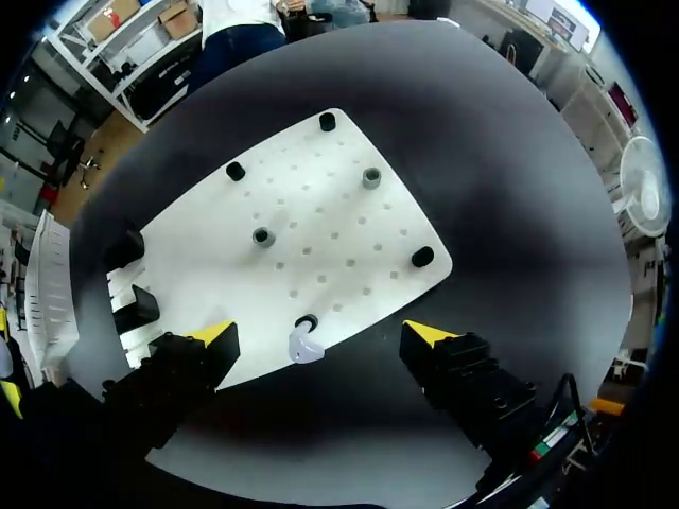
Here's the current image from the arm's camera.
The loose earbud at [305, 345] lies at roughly 10 centimetres from the camera.
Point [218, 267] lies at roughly 15 centimetres from the camera.
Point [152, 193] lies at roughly 18 centimetres from the camera.
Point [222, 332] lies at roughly 9 centimetres from the camera.
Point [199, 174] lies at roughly 17 centimetres from the camera.
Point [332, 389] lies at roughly 13 centimetres from the camera.
